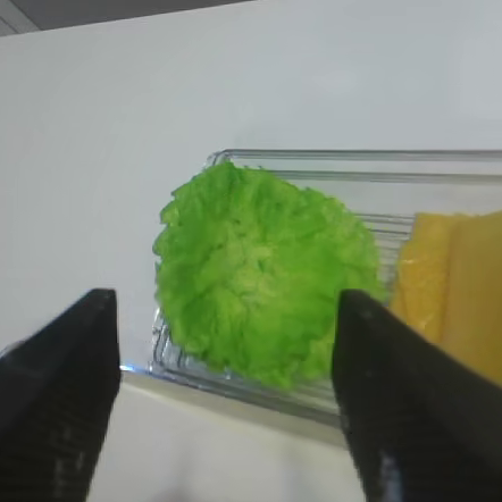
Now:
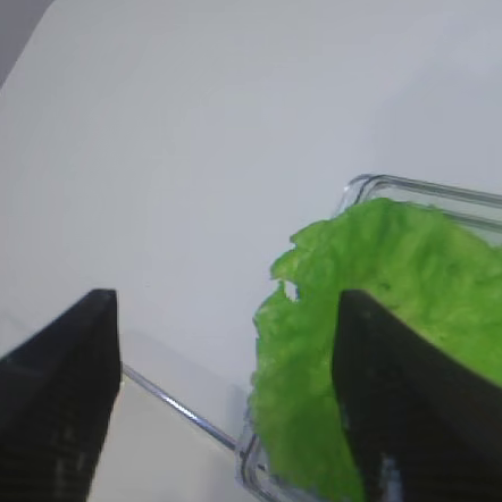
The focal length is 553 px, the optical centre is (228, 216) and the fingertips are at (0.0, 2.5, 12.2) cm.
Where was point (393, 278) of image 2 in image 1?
[241, 215]
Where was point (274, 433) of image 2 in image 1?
[174, 316]
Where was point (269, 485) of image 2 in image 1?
[174, 358]
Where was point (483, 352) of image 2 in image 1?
[300, 254]
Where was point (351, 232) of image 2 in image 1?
[209, 183]
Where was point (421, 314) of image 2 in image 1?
[261, 237]
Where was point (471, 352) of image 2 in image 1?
[293, 256]
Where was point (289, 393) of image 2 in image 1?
[181, 291]
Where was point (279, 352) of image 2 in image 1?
[172, 263]
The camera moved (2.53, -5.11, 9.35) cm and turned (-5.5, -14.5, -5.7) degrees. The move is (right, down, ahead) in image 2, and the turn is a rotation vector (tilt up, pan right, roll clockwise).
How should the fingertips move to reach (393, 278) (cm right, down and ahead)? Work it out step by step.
Match in image 1: (241, 215)
Lens distortion: small
Corrected for the turn = (241, 215) rotated by (5.5, 14.5, 5.7) degrees = (388, 169)
Shift in y = 169 - 278 = -109 px
Pixels from centre = 169 - 216 = -47 px
Depth = (focal length · move down - pixels from centre · move ahead) / shift = (553 · (-5.11) - (-47) · 9.35) / (-109) = (-2825.83 - (-439.45)) / (-109) = -2386.38 / (-109) = 21.9 cm
Right of the camera = (x - centre x) · depth / focal length = (393 - 228) · 21.9 / 553 = 6.5 cm
Down from the camera = (y - centre y) · depth / focal length = (278 - 216) · 21.9 / 553 = 2.5 cm
From the fingertips = (right, down, depth) - fingertips = (6.5, 2.5, 21.9) - (0.0, 2.5, 12.2) = (6.5, 0.0, 9.7) cm
Between the fingers? no
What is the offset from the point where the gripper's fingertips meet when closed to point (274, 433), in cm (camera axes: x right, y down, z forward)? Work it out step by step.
Match in image 1: (174, 316)
Lens distortion: small
Corrected for the turn = (174, 316) rotated by (5.5, 14.5, 5.7) degrees = (307, 263)
Shift in y = 263 - 433 = -170 px
Pixels from centre = 263 - 216 = 47 px
Depth = (focal length · move down - pixels from centre · move ahead) / shift = (553 · (-5.11) - 47 · 9.35) / (-170) = (-2825.83 - 439.45) / (-170) = -3265.28 / (-170) = 19.2 cm
Right of the camera = (x - centre x) · depth / focal length = (274 - 228) · 19.2 / 553 = 1.6 cm
Down from the camera = (y - centre y) · depth / focal length = (433 - 216) · 19.2 / 553 = 7.5 cm
From the fingertips = (right, down, depth) - fingertips = (1.6, 7.5, 19.2) - (0.0, 2.5, 12.2) = (1.6, 5.0, 7.0) cm
Between the fingers? no
